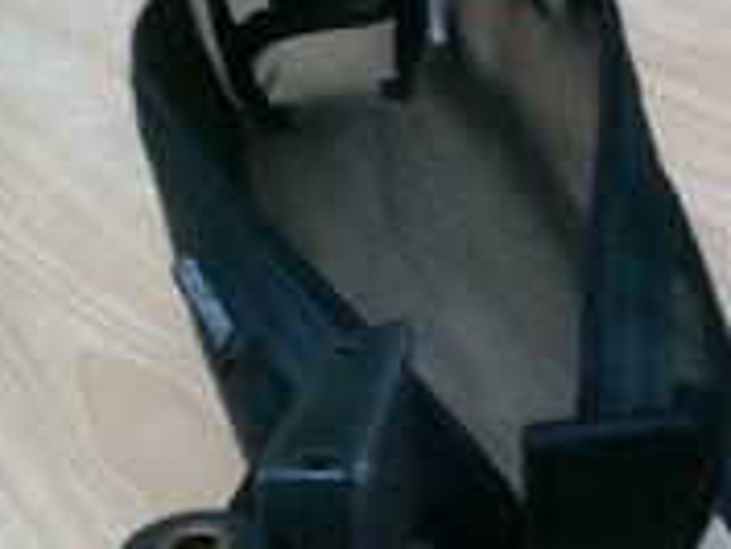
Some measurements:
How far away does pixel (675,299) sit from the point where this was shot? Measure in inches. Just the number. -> 4.5
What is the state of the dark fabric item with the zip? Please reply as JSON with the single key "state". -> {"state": "open"}
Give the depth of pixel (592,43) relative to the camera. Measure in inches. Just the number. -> 7.4
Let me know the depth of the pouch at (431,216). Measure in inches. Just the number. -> 9.7
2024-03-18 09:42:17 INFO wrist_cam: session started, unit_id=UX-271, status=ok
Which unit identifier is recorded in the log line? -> UX-271
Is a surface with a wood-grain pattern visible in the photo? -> Yes, it is visible.
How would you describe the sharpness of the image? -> Soft and somewhat blurry.
